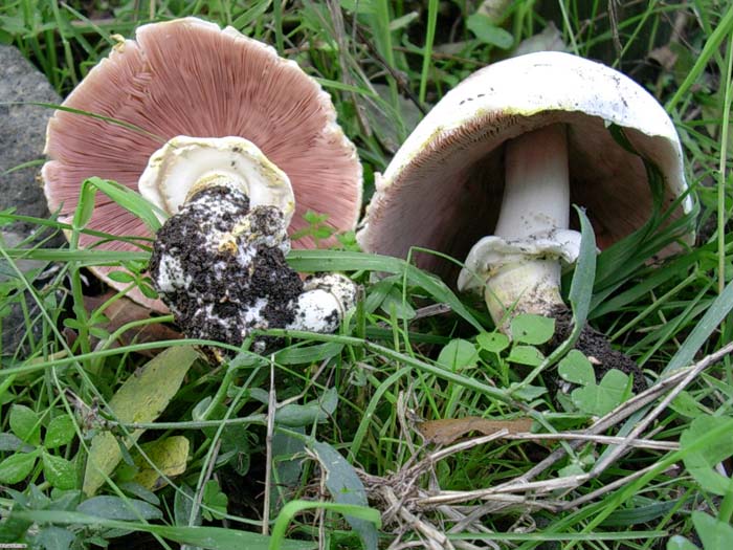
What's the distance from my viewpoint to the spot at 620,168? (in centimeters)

39.4 centimeters

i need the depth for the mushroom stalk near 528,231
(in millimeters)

372 millimeters

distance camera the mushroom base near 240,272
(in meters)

0.355 meters

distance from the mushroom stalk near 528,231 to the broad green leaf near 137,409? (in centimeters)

14.4 centimeters

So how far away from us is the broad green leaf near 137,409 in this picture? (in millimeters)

331 millimeters

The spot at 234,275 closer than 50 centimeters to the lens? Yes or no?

Yes

